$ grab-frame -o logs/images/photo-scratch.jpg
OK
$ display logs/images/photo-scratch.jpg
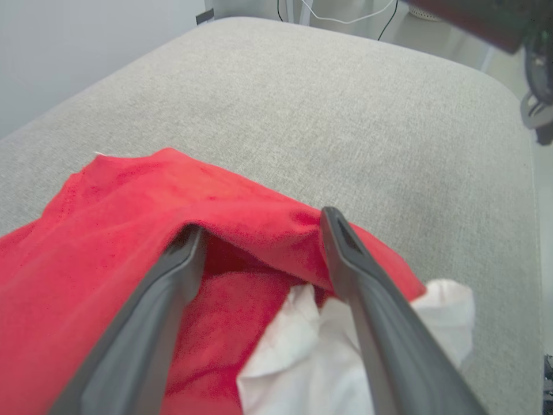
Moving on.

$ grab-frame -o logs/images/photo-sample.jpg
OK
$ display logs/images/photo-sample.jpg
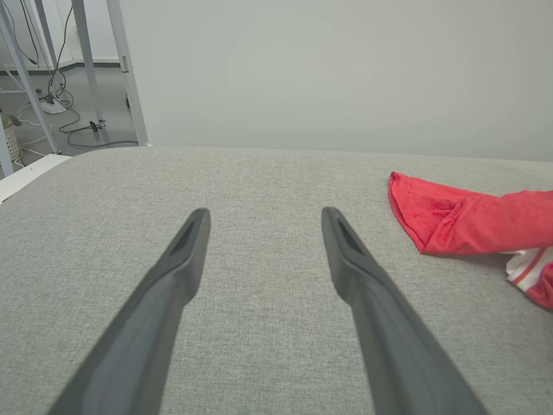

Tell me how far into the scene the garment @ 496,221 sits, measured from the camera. approx. 25.8 cm
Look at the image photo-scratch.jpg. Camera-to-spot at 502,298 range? approx. 19.4 cm
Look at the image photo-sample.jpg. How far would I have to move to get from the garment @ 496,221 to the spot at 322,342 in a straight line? approx. 19.1 cm
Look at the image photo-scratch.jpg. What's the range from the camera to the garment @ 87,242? approx. 14.7 cm
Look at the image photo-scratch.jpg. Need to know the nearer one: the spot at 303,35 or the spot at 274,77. the spot at 274,77
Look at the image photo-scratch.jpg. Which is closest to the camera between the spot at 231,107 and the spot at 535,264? the spot at 535,264
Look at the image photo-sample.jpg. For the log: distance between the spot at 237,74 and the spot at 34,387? approx. 59.9 cm
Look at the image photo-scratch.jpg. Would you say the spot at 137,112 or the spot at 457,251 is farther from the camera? the spot at 137,112
